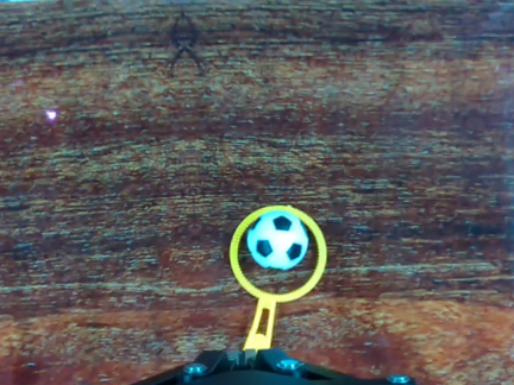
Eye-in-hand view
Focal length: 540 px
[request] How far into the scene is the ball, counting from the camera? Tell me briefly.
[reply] The camera sees the ball at a depth of 29.5 cm.
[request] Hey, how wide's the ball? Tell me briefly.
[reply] From the image, the width of the ball is estimated at 3.3 cm.
